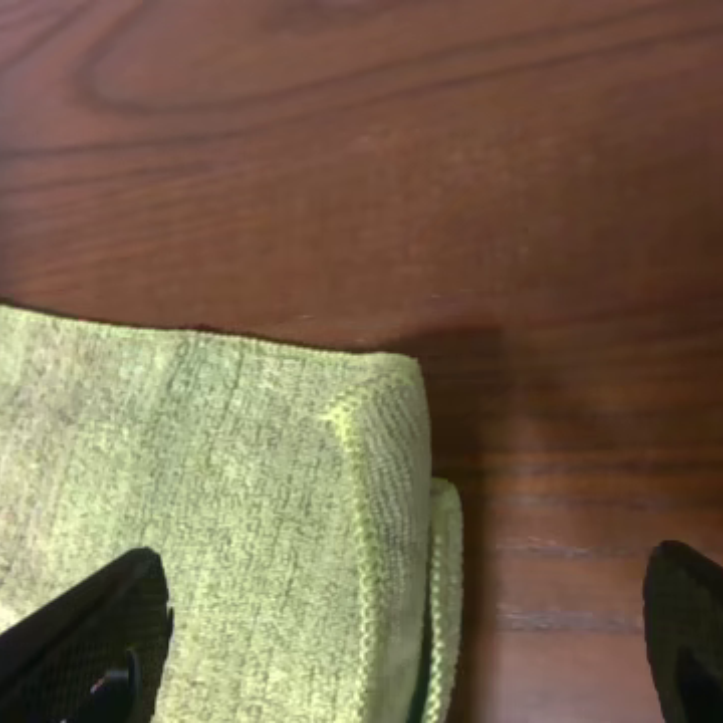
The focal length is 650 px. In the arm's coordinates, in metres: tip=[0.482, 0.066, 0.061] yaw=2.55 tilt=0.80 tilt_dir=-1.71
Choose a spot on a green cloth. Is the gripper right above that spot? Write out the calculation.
Green cloth: at (35, 442)
Spot straight below the gripper: (512, 577)
Gap right in the image ≈ -0.169 m
Gap up in the image ≈ 0.040 m
Image right, in the arm's axes = (cos(yaw), sin(yaw)) = (cos(2.55), sin(2.55)) = (-0.830, 0.558)
Image up, in the arm's axes = (-sin(yaw), cos(yaw)) = (-0.558, -0.830)
Move = gap right * image right + gap up * image up = -0.169 * (-0.830, 0.558) + 0.040 * (-0.558, -0.830) = (0.118, -0.128) m
Goal = tip + move = (0.482, 0.066) + (0.118, -0.128) = (0.600, -0.062) m
Distance to move = sqrt(0.118^2 + (-0.128)^2) = 0.174 m
Lined up (within 0.02 m)? 0.174 >= 0.02, so no
